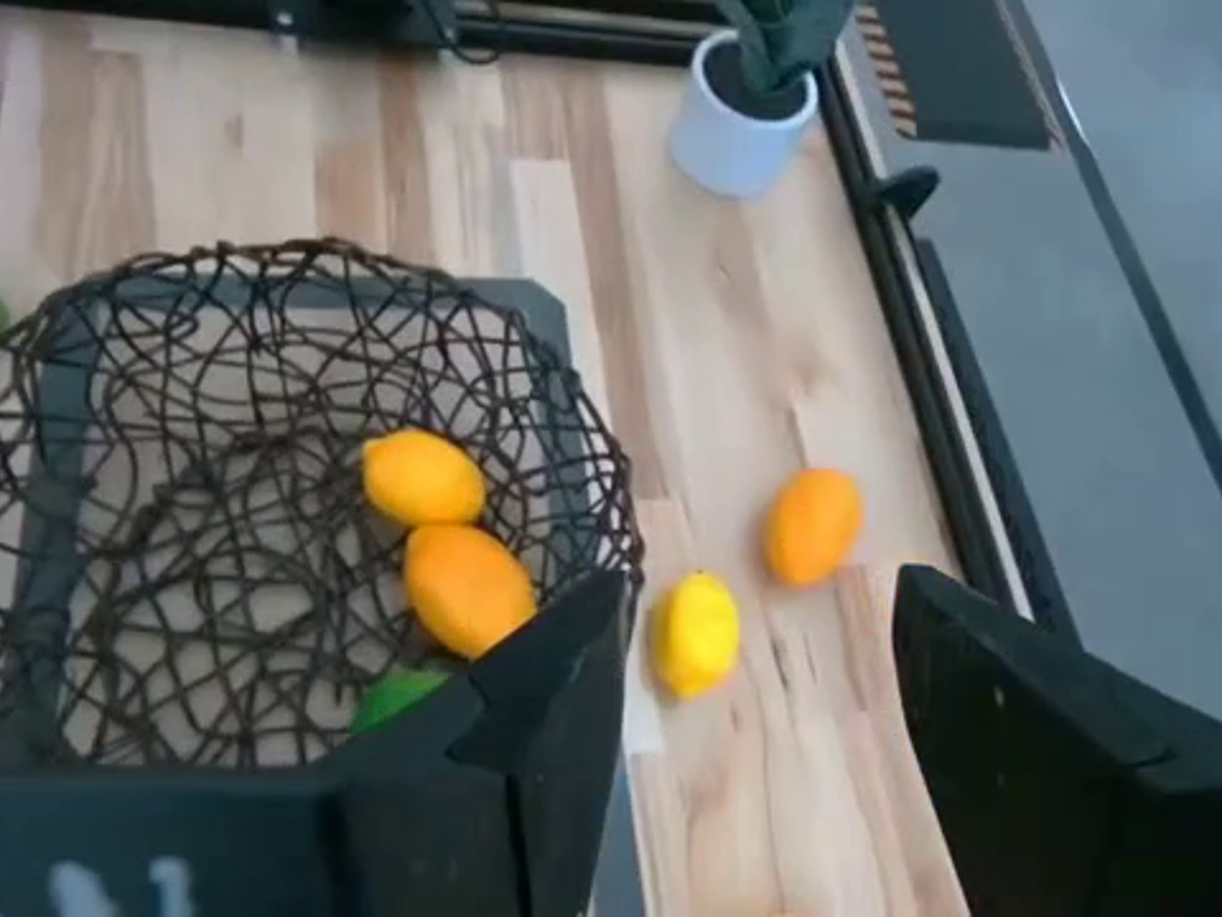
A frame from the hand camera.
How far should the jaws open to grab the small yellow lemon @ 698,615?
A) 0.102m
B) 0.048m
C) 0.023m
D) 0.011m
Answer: B
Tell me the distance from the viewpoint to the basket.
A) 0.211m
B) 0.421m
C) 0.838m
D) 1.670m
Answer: B
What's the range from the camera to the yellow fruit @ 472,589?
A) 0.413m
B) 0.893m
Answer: A
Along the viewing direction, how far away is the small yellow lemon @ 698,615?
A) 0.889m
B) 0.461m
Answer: B
